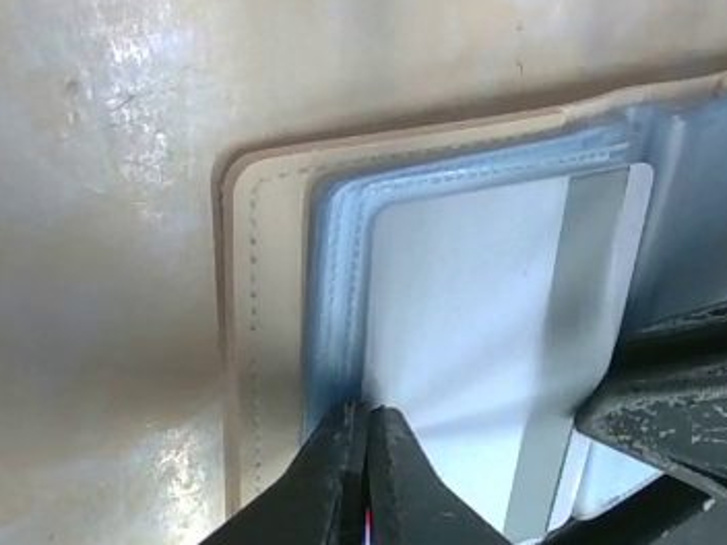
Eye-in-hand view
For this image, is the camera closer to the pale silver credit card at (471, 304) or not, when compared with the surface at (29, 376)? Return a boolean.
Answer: false
